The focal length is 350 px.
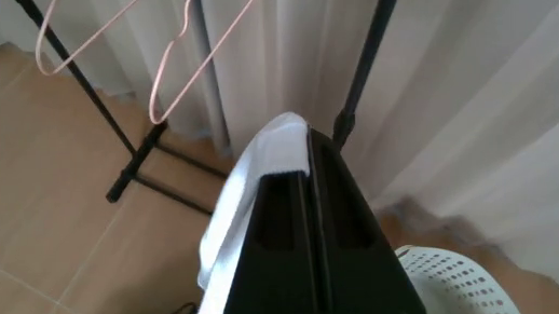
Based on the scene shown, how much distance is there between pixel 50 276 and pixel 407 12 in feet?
4.598

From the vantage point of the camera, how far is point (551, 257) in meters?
1.141

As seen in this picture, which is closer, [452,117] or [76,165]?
[452,117]

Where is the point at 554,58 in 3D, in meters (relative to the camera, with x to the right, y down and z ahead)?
(0.460, -0.164, 0.583)

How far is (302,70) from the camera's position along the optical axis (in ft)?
2.871

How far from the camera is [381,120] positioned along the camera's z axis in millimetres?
983

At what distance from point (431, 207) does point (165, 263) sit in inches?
37.61

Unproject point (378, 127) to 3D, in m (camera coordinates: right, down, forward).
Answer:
(0.287, -0.085, 1.017)

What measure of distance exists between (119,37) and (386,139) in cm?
89.3

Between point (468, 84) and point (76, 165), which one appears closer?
point (468, 84)

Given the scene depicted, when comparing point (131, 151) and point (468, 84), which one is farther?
point (131, 151)

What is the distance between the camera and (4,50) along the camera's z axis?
1.698m

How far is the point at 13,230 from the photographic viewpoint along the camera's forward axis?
1.311 metres

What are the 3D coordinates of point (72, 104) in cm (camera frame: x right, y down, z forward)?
(-93.9, -24.1, 157.4)

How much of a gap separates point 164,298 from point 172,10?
950 millimetres

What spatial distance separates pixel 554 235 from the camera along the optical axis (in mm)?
1015

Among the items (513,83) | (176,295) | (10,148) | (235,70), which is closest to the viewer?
(513,83)

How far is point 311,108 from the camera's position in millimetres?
1053

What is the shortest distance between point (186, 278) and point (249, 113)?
641 millimetres

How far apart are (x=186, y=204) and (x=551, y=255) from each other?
1276 mm

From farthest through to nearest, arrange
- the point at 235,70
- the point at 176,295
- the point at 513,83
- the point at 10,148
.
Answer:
1. the point at 10,148
2. the point at 176,295
3. the point at 235,70
4. the point at 513,83

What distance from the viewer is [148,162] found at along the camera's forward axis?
146.1 cm

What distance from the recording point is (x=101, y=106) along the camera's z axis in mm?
1108
